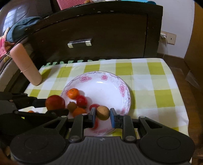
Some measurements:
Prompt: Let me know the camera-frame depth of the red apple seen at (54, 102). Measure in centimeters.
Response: 15.9

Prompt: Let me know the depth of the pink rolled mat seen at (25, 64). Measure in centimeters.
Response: 24.2

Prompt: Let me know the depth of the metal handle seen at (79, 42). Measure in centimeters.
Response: 29.2

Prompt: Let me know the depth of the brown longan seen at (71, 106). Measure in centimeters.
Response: 21.6

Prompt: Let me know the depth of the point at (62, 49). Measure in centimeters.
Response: 34.2

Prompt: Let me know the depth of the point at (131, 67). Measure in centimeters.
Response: 29.6

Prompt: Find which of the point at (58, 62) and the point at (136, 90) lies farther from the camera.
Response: point at (58, 62)

